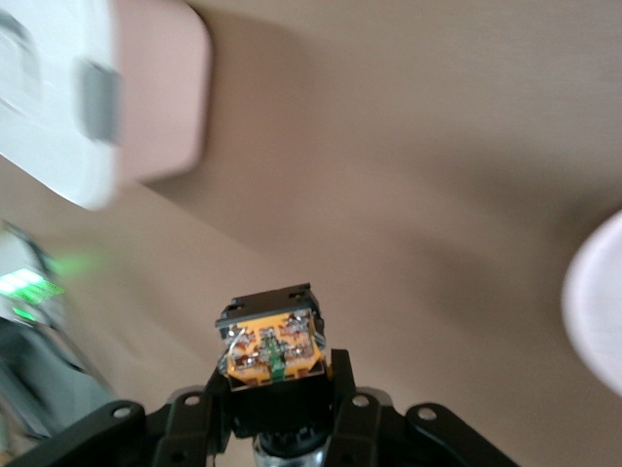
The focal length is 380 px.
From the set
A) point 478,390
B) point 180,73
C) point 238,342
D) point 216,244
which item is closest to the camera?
point 238,342

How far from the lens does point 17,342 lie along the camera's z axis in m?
1.049

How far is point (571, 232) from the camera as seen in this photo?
11.54 inches

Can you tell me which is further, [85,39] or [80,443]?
[85,39]

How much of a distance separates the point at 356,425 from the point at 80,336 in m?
0.952

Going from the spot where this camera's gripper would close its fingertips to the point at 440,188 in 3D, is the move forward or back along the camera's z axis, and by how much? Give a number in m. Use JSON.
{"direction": "forward", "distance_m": 0.176}

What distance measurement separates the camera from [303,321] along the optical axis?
0.127m

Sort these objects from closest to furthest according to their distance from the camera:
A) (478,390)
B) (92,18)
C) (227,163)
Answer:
(92,18), (478,390), (227,163)

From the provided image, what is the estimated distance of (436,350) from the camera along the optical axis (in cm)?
38.2

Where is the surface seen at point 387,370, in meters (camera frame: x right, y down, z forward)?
(0.083, 0.152, 0.421)

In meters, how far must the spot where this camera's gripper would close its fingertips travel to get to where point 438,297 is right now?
0.243

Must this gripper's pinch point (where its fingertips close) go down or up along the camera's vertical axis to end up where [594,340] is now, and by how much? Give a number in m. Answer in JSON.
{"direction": "down", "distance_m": 0.024}

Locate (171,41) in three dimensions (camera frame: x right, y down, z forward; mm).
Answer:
(-146, -199, 383)

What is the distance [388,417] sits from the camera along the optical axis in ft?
0.374

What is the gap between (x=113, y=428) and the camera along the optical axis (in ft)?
0.335

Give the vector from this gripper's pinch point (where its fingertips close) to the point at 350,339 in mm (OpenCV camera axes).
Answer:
(54, 61, 274)

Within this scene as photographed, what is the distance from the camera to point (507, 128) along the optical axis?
299 mm

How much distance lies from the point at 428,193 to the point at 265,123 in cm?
19.8

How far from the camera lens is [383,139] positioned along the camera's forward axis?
356mm

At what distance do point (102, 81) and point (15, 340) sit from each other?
105.1 centimetres

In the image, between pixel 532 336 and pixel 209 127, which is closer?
pixel 532 336

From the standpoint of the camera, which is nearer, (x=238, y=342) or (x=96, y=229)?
(x=238, y=342)

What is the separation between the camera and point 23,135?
1.408ft

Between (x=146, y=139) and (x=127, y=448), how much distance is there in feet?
1.192

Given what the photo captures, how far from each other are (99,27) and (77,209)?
1.642ft

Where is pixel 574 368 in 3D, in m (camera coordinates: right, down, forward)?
(0.223, 0.113, 0.317)

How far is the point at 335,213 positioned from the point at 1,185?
0.909m
